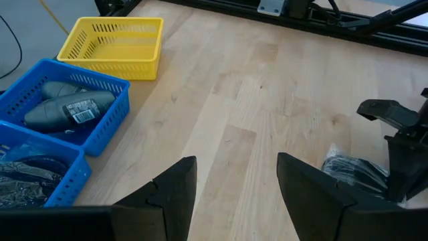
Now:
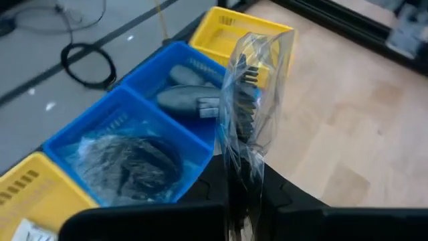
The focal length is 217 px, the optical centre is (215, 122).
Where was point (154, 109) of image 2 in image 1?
[19, 129]
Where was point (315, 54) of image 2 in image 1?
[198, 35]
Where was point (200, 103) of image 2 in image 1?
[69, 110]
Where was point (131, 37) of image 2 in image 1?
hidden
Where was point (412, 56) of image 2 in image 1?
[278, 13]
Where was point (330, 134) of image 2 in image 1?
[216, 102]
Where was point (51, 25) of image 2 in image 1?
out of view
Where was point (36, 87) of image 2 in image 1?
out of view
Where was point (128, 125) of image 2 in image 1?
[11, 153]
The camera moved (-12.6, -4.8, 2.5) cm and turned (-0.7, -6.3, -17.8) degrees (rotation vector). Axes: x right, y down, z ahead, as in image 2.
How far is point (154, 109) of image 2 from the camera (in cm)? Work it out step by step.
Match in image 1: (19, 129)
Lens distortion: small
Without the rotation = (19, 129) rotated by (0.7, 6.3, 17.8) degrees = (65, 74)
Shift in x = 65 − 154 = -89 px
Pixels from centre = 65 − 215 = -150 px
Depth = (focal length × move right − pixels from centre × move ahead) / shift = (217 × (-12.6) − (-150) × 2.5) / (-89) = (-2734.2 − (-375)) / (-89) = -2359.2 / (-89) = 26.5 cm
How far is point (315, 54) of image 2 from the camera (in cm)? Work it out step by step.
Match in image 1: (198, 35)
Lens distortion: small
Without the rotation = (198, 35) rotated by (0.7, 6.3, 17.8) degrees = (250, 34)
Shift in x = 250 − 315 = -65 px
Pixels from centre = 250 − 215 = 35 px
Depth = (focal length × move right − pixels from centre × move ahead) / shift = (217 × (-12.6) − 35 × 2.5) / (-65) = (-2734.2 − 87.5) / (-65) = -2821.7 / (-65) = 43.4 cm
